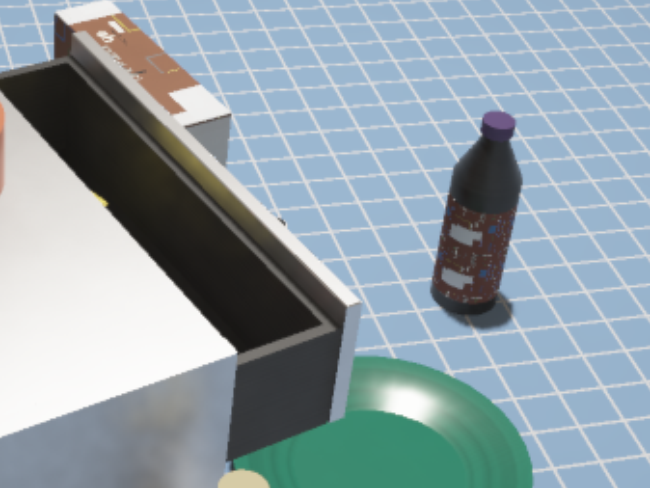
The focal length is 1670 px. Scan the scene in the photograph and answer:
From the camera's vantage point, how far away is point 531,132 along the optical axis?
73.56 inches

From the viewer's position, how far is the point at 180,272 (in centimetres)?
119.7

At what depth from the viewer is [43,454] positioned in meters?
0.915

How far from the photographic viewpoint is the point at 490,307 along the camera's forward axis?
1604 millimetres

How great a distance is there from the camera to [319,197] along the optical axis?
5.650ft

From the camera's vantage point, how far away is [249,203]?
110.9 centimetres

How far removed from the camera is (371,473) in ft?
4.611

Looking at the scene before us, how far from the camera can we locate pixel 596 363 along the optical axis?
1560mm
